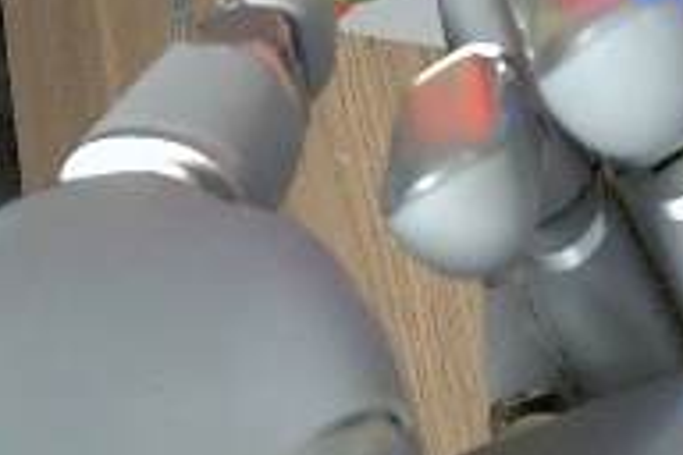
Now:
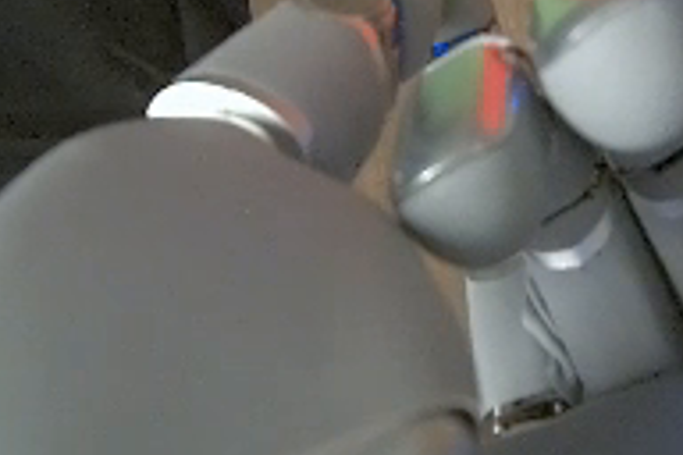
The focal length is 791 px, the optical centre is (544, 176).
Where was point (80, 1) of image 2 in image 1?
out of view
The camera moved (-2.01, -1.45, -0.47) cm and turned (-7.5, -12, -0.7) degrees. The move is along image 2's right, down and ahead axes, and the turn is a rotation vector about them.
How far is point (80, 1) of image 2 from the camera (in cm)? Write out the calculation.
Match in image 1: out of view, so can't triangulate
Estimated depth ~ 58.0 cm
